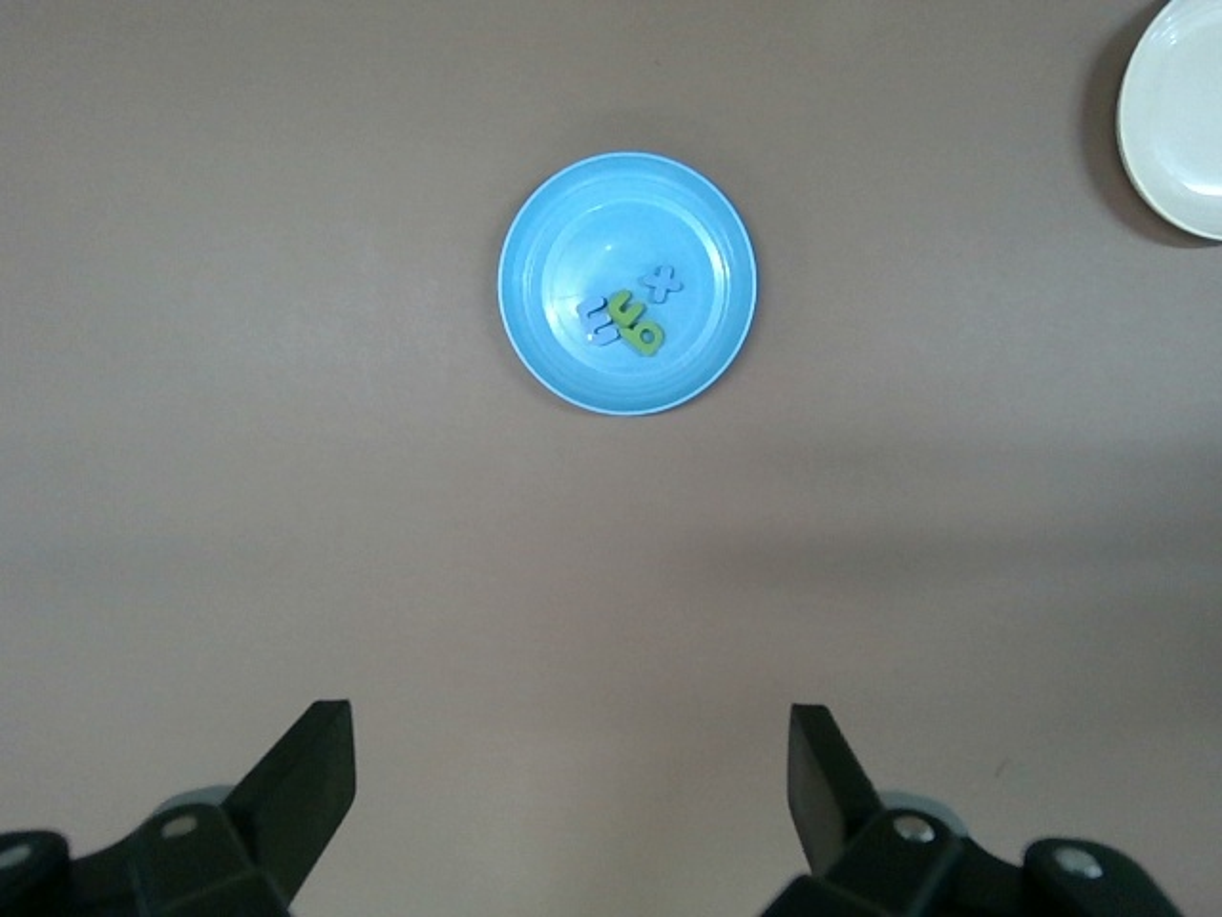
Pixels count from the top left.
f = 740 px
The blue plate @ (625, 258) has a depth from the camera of 58.7 cm.
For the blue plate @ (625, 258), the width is 19.8 cm.
